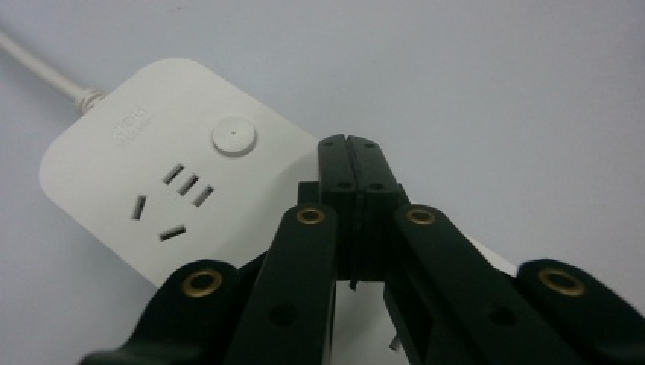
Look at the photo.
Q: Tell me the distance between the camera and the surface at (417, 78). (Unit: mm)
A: Approx. 169 millimeters.
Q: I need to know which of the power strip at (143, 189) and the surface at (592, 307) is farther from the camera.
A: The power strip at (143, 189).
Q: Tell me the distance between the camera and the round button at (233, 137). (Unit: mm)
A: Approx. 112 millimeters.
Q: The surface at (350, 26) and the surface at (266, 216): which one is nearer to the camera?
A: The surface at (266, 216).
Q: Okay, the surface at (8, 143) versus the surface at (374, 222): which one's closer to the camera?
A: The surface at (374, 222).
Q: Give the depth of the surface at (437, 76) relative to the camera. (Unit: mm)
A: Approx. 170 millimeters.
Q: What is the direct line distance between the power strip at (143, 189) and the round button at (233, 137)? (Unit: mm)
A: Approx. 33 millimeters.
